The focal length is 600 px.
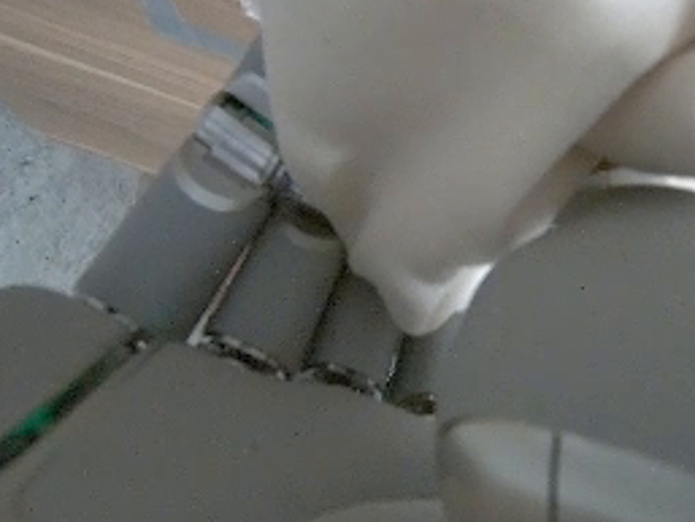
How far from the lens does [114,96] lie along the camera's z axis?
1.497 ft

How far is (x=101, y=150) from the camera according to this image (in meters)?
0.575

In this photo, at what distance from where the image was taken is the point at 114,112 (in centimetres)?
48.6

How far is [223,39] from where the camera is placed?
329mm

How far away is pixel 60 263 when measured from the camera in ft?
2.381

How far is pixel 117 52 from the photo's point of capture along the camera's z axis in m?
0.391

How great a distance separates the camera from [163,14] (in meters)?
0.330

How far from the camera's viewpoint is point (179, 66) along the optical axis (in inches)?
14.81

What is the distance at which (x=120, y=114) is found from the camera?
19.18 inches
